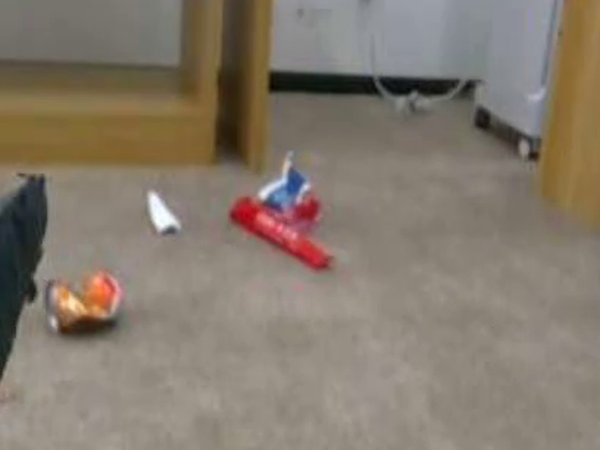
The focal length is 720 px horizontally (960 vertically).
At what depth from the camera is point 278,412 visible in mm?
848

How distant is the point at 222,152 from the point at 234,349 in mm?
726

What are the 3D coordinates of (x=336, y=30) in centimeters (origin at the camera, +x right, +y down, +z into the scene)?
(11.2, -45.8, 219.6)

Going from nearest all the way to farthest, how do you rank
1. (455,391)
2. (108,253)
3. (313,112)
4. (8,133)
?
(455,391) < (108,253) < (8,133) < (313,112)

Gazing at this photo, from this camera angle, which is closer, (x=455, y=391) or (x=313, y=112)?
(x=455, y=391)

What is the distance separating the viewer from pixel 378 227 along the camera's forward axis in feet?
4.461

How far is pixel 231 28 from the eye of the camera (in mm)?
1628

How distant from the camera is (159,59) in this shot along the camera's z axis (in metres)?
2.031

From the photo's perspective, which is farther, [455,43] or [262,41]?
[455,43]

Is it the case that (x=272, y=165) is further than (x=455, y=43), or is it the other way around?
(x=455, y=43)

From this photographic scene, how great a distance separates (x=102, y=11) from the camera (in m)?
1.957

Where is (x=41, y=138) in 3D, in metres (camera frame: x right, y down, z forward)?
(-0.522, -0.131, 1.411)

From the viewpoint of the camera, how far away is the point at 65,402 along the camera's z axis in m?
0.816

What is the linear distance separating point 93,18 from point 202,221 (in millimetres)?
890

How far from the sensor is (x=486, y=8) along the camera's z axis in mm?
2328

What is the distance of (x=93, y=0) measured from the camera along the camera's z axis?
1945 mm

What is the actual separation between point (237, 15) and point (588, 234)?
0.834m

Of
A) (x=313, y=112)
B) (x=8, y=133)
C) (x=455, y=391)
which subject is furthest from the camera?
(x=313, y=112)

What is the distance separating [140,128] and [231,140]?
0.262m

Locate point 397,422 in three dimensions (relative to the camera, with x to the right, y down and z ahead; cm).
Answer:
(11.8, 17.9, 86.0)

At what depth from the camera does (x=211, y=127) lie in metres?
1.522

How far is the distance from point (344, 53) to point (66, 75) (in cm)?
90.2

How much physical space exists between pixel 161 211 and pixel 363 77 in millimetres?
1157
